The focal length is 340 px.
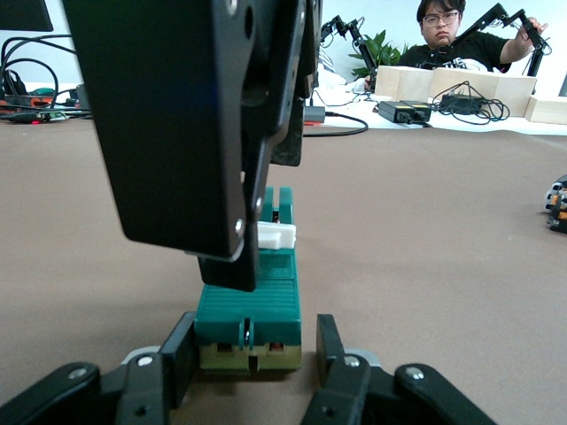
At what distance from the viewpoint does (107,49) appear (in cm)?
6.8

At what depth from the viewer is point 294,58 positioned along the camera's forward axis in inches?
4.21

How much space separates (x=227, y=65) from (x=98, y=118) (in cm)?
3.2

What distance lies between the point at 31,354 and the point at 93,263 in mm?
73

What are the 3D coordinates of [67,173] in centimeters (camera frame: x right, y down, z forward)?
(-23.7, -4.7, 36.9)

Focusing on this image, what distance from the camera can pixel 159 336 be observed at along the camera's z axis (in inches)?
6.54

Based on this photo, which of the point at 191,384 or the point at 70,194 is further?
the point at 70,194

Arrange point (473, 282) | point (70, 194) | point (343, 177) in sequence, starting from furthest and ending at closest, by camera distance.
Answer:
point (343, 177), point (70, 194), point (473, 282)

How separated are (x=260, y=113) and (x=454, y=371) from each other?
0.138 m

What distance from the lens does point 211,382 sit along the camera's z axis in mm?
144

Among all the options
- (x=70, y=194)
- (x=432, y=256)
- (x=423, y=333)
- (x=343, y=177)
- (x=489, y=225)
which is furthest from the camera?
(x=343, y=177)

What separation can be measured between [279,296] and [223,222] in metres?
0.072

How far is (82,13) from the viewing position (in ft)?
0.216

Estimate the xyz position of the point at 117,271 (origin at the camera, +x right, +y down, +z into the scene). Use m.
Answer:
(-0.105, 0.034, 0.213)

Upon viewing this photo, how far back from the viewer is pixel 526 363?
15.6 centimetres

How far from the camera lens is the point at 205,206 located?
8.4 centimetres

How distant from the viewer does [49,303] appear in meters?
0.184

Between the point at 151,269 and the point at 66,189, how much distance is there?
177mm

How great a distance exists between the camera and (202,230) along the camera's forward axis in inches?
3.45

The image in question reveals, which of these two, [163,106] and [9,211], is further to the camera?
[9,211]

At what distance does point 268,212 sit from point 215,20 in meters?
0.134

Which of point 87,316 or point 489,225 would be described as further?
point 489,225

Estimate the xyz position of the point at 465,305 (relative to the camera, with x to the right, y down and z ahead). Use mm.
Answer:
(101, 50, 191)
